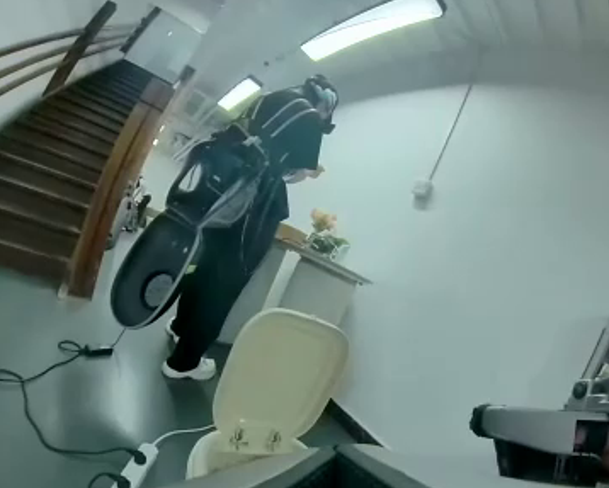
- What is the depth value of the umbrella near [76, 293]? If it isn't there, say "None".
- None
- Could you estimate how far the raised lid near [279, 376] is from the camera? If it isn't there, say "None".
- roughly 37 centimetres
- Tell me the distance between point [448, 226] and point [307, 213].
- roughly 120 centimetres
- What's the range from the camera to point [247, 271]?
- roughly 113 centimetres
